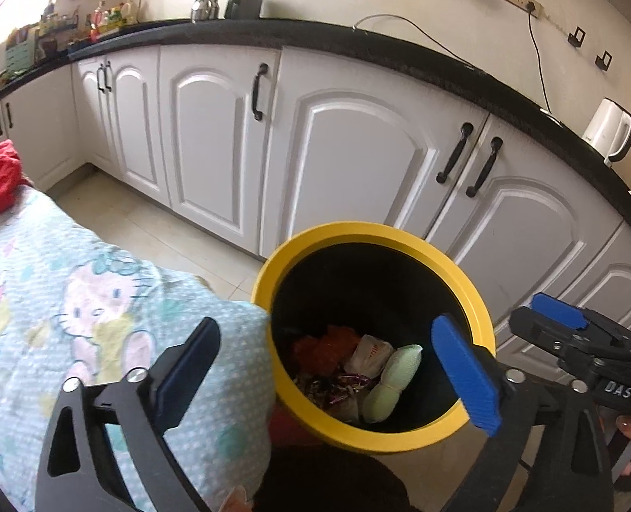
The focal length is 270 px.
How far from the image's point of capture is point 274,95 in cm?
46.2

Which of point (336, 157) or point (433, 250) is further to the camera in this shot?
point (336, 157)

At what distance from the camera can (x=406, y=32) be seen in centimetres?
63.9

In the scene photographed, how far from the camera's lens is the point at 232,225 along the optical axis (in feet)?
2.565

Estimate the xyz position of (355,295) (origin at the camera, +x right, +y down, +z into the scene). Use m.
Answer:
(0.062, 0.061, 0.404)

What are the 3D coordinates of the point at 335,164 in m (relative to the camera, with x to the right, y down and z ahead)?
(0.039, -0.183, 0.515)

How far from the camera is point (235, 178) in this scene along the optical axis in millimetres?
649

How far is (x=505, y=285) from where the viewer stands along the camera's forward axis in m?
0.506

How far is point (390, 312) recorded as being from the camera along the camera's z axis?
1.317 ft

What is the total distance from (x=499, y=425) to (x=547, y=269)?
1.953 ft

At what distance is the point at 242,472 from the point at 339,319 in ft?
1.122

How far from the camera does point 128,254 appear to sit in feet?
0.664

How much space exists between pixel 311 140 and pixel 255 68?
0.199m

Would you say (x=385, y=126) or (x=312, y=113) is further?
(x=312, y=113)

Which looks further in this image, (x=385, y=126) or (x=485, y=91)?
(x=385, y=126)

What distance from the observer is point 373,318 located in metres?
0.426

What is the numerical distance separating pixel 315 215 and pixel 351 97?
11.34 inches

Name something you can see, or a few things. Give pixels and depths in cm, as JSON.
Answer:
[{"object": "desk", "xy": [367, 42], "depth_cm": 31.8}]
